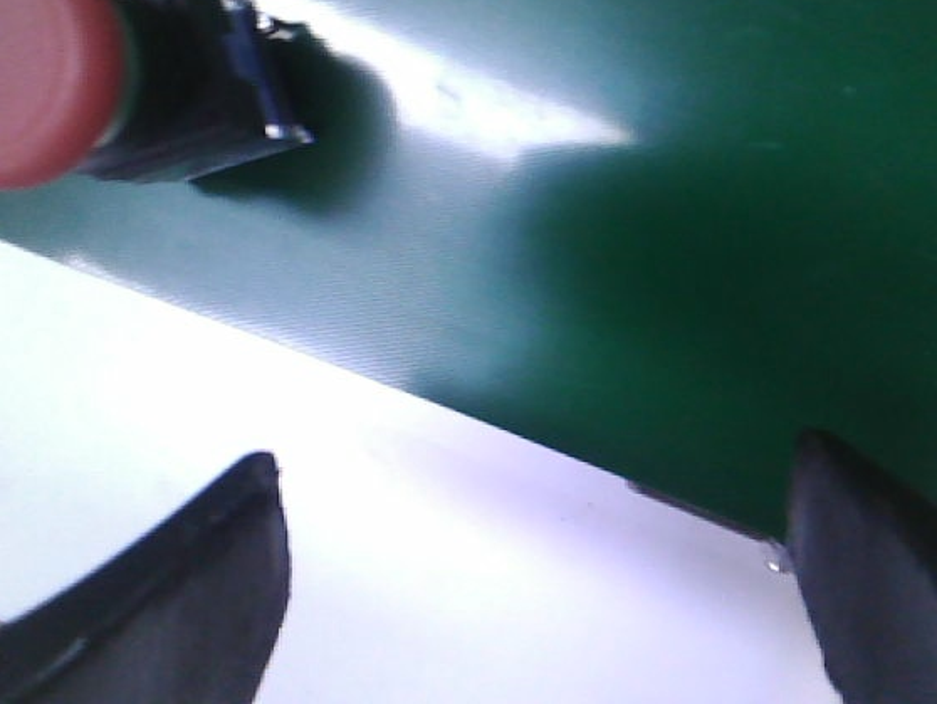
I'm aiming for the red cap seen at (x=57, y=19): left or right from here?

left

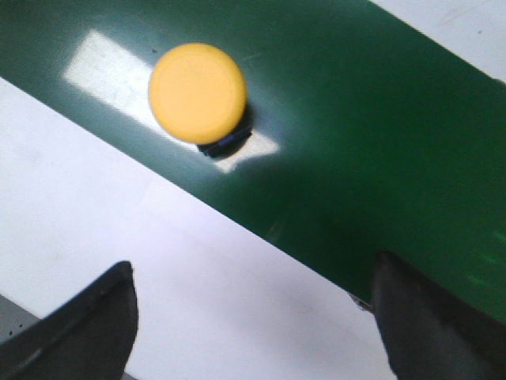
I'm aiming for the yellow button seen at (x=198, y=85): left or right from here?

left

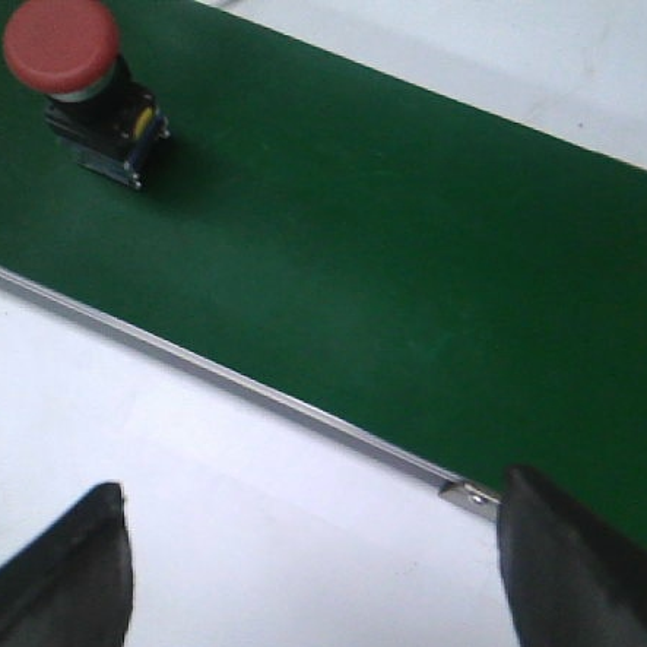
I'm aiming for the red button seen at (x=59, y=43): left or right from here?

left

